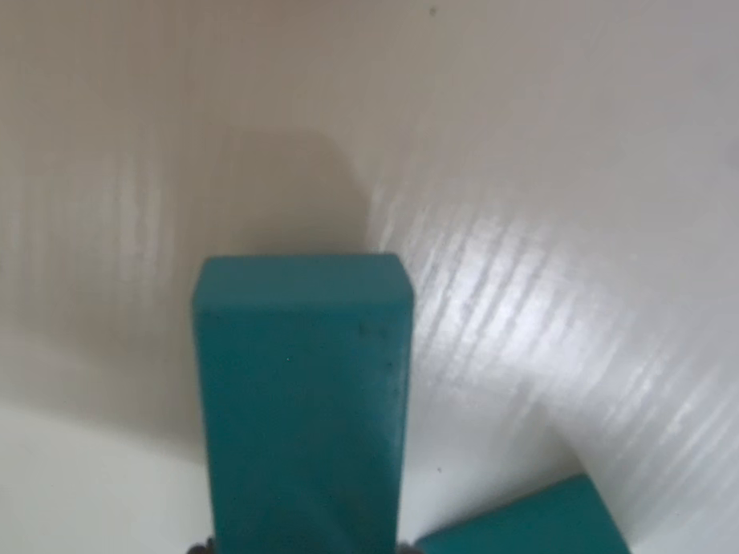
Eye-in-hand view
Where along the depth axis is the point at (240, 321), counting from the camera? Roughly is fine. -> The point at (240, 321) sits about 3 in away.
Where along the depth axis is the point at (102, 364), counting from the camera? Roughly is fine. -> The point at (102, 364) sits about 4 in away.
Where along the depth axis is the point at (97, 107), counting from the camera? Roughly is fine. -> The point at (97, 107) sits about 3 in away.
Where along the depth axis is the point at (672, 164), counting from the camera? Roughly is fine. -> The point at (672, 164) sits about 3 in away.
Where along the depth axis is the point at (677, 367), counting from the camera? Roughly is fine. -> The point at (677, 367) sits about 4 in away.
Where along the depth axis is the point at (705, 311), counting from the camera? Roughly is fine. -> The point at (705, 311) sits about 4 in away.
